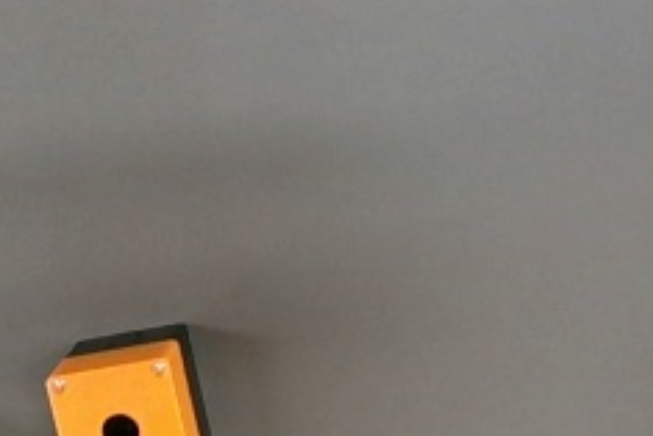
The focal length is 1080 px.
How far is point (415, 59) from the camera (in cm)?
63.5
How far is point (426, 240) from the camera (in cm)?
65.1
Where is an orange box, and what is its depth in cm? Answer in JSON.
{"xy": [123, 395], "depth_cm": 60.6}
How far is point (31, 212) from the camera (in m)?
0.655
